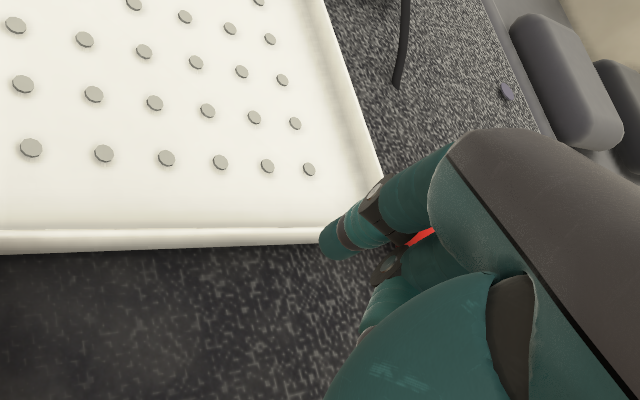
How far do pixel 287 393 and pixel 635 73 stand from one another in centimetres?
236.3

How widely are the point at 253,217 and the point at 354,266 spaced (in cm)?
10.1

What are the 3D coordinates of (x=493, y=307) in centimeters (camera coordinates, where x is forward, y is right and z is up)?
(8.2, 2.4, -1.5)

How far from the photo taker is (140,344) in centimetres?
33.6

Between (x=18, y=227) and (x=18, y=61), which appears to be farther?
(x=18, y=61)

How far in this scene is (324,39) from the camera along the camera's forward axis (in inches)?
22.13

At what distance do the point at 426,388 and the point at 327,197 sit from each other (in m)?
0.41

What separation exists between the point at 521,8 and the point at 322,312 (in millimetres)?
2110

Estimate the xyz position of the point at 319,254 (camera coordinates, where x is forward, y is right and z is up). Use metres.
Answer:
(0.458, 0.000, -0.043)

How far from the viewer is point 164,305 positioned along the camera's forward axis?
14.02 inches

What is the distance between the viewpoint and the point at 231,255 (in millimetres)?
404

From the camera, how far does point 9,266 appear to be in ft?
1.01

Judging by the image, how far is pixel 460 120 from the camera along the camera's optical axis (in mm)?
705

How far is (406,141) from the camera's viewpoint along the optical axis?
60.9 cm

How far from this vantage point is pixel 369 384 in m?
0.09

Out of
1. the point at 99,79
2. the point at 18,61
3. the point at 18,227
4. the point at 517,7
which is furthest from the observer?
the point at 517,7

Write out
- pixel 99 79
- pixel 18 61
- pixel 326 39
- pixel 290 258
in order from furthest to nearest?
pixel 326 39
pixel 290 258
pixel 99 79
pixel 18 61

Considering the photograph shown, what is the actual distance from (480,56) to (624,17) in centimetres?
195.0

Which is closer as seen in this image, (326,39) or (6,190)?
(6,190)

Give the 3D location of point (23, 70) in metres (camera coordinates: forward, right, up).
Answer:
(0.360, -0.182, 0.080)

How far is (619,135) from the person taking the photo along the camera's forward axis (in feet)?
6.29

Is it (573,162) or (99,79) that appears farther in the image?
(99,79)

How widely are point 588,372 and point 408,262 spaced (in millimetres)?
101
